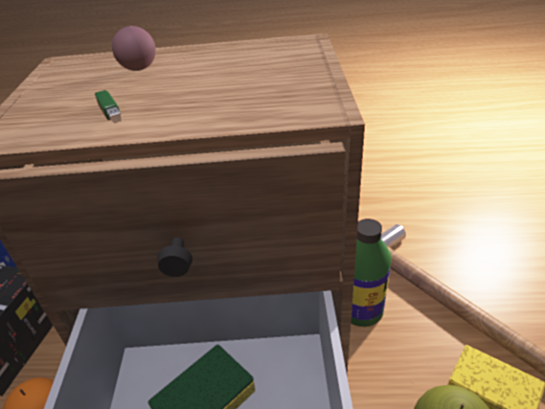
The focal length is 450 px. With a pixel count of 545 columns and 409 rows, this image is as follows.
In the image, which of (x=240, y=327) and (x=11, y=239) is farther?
(x=240, y=327)

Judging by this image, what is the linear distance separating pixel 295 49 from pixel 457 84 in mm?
823

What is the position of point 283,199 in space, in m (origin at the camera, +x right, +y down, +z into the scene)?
(0.009, -0.004, 0.345)

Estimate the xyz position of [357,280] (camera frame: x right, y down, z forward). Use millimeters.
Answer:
(102, 91, 538)

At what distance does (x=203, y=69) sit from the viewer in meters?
0.422

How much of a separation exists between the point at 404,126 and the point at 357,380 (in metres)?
0.619

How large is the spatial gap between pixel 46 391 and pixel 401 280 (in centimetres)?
47.4

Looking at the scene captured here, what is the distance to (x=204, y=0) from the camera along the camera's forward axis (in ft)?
6.322

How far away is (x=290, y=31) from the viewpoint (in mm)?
1535

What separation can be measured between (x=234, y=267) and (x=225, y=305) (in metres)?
0.153

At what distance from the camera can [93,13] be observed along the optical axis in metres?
1.887

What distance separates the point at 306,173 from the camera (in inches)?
13.02

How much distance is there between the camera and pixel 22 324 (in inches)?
22.28

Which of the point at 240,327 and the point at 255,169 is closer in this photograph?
the point at 255,169

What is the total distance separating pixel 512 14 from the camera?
1.504 meters

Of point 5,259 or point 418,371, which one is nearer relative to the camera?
point 418,371

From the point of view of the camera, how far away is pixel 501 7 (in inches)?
61.97
